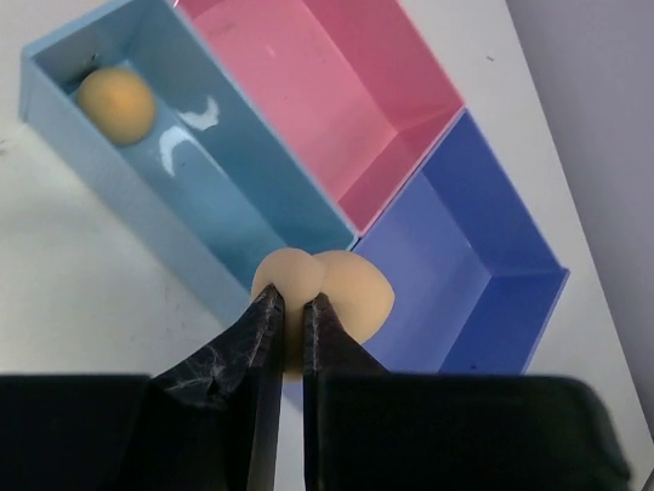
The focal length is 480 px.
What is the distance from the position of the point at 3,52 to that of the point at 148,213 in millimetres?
121

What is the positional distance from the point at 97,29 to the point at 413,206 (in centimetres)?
26.8

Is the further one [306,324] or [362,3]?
[362,3]

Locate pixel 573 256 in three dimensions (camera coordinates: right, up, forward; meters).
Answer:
(0.282, -0.013, 0.550)

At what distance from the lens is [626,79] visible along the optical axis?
518 mm

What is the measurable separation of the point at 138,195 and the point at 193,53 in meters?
0.080

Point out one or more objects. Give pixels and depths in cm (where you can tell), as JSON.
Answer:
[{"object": "tray sponge", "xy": [114, 101], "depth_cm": 23.0}, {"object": "held sponge", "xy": [333, 296]}, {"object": "divided tray", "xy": [108, 183], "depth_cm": 23.5}]

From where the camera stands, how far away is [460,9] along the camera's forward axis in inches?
19.19

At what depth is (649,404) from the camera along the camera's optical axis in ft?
2.074

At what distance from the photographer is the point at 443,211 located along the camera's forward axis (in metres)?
0.424

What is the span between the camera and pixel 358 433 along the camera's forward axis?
1.24 inches

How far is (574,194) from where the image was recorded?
1.969 feet

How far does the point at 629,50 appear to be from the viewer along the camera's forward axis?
0.507 m

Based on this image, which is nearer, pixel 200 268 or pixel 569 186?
pixel 200 268

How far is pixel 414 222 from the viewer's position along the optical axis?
1.317 feet

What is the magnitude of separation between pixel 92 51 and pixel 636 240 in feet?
1.958

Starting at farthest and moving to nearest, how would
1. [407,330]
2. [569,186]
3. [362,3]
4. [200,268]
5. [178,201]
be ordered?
1. [569,186]
2. [407,330]
3. [362,3]
4. [178,201]
5. [200,268]

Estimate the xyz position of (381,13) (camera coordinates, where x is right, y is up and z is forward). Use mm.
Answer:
(38, 162, 333)
